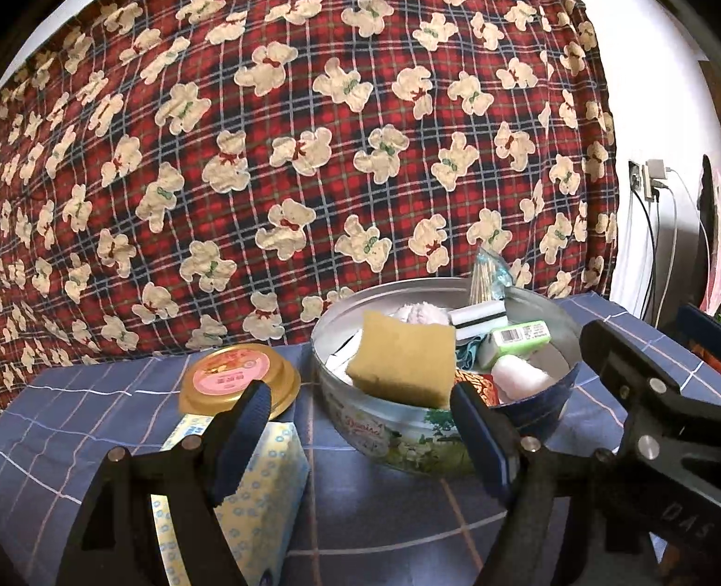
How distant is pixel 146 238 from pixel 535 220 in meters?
0.57

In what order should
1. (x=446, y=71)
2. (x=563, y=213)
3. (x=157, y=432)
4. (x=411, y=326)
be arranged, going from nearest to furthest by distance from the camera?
(x=411, y=326) → (x=157, y=432) → (x=446, y=71) → (x=563, y=213)

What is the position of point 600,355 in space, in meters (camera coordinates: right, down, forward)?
(0.092, 0.022, 0.080)

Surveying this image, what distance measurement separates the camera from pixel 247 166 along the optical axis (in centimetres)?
29.2

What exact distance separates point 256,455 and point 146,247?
310 millimetres

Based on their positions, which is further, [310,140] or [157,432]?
[310,140]

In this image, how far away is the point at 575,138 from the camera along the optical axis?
1.150ft

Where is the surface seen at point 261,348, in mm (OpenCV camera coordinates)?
(-98, 54, 267)

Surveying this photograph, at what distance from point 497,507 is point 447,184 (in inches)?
14.36

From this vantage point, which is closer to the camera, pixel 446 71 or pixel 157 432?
pixel 157 432

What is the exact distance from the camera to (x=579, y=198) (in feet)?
1.25

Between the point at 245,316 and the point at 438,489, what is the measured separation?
1.017ft

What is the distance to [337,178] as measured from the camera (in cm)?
32.2

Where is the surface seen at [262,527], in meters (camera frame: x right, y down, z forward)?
(-0.047, 0.112, 0.098)

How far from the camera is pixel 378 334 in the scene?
161 mm

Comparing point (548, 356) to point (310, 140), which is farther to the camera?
point (310, 140)

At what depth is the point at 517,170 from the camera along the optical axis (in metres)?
0.35

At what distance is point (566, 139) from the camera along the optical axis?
13.92 inches

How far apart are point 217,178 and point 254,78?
13.2 cm

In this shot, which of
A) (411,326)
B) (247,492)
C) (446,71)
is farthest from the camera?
(446,71)

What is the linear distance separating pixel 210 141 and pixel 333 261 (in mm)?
219

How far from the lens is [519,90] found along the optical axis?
310 millimetres

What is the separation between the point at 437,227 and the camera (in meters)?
0.37
